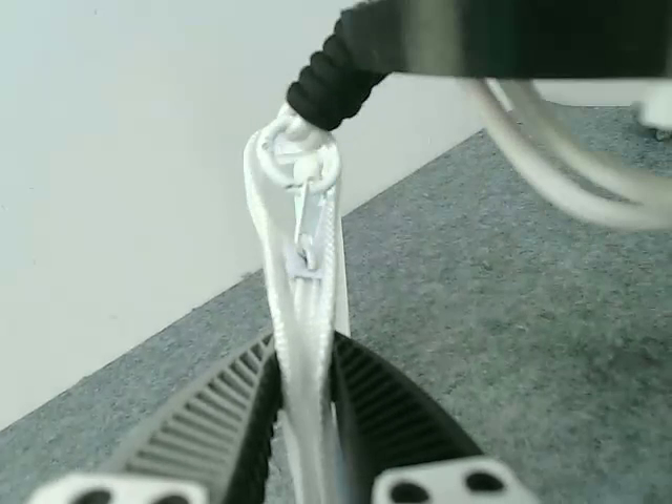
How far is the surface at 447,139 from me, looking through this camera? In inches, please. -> 22.9in
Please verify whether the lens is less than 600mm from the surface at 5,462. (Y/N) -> Y
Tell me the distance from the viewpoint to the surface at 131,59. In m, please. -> 0.414m
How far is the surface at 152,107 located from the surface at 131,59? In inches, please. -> 1.7in
